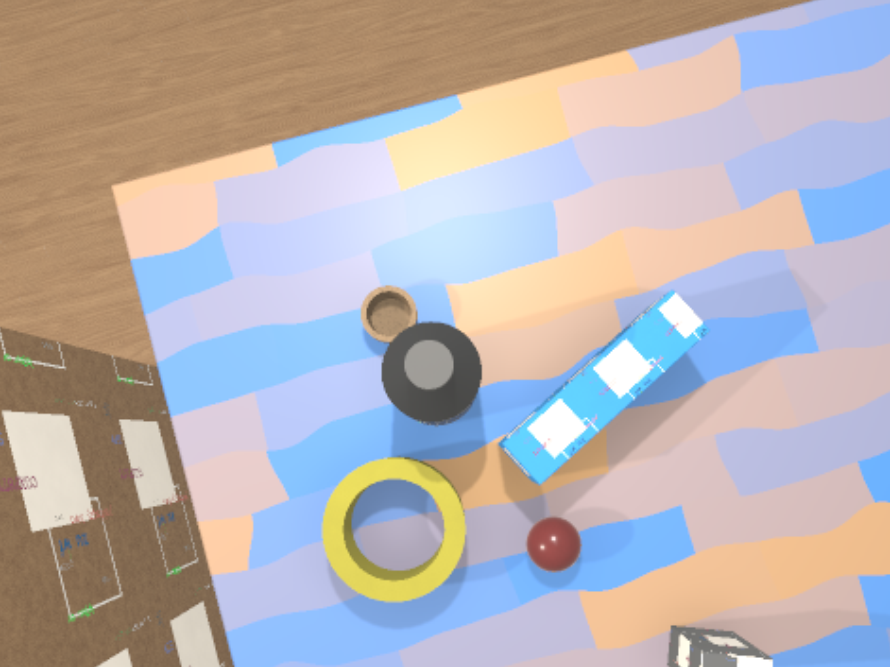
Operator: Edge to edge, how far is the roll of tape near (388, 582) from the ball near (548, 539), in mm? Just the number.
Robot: 49
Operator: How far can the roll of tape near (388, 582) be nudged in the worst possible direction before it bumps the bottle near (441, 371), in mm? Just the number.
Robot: 29
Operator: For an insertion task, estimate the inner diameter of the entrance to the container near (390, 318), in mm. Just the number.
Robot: 35
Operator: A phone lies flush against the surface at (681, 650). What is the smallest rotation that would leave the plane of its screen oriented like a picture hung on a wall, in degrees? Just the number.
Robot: 0
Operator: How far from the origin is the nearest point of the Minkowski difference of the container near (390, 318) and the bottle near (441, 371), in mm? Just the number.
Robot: 9
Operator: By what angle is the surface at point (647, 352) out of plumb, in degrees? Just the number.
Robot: 90
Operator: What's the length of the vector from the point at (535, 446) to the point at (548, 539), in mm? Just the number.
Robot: 80
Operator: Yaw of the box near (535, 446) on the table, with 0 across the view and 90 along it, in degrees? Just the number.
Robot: 42
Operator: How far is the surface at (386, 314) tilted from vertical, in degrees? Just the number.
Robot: 89
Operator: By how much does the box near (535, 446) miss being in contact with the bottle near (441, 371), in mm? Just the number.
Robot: 35
